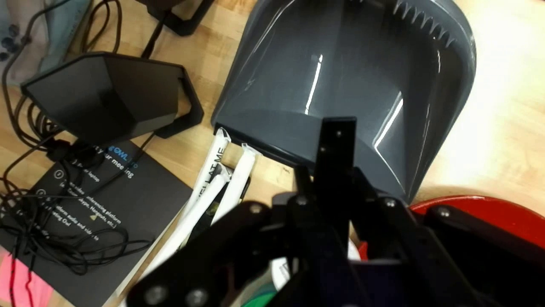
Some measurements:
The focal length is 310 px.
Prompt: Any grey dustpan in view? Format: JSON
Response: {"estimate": true}

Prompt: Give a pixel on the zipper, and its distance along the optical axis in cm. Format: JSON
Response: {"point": null, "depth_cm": null}

